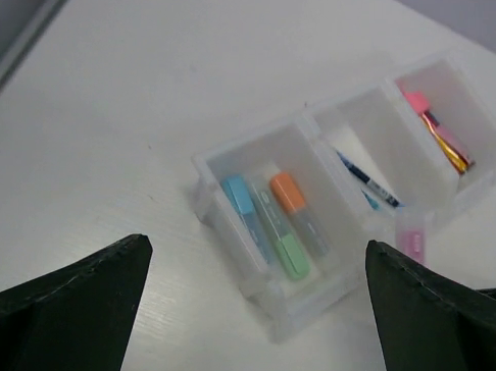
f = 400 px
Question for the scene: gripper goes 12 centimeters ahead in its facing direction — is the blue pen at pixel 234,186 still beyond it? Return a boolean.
true
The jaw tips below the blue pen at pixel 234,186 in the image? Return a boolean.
True.
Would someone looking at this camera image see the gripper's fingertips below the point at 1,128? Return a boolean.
True.
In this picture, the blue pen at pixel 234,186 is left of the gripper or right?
I'm going with left.
